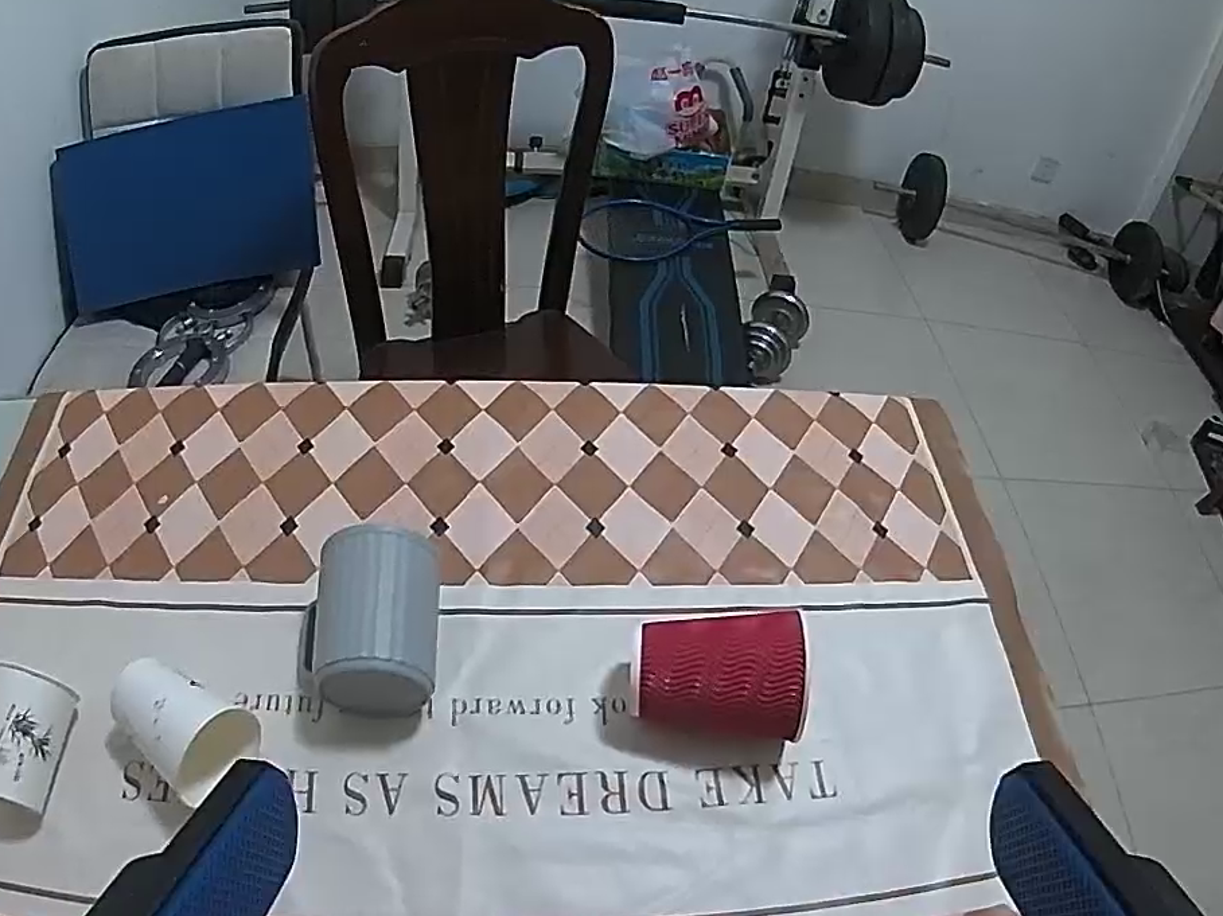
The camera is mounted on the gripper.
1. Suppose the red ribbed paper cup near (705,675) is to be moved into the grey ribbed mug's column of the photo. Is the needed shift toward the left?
Yes
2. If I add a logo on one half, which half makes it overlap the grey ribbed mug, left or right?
Left
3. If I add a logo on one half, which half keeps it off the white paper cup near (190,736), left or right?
Right
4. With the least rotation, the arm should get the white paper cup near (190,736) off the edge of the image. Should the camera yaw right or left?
Right
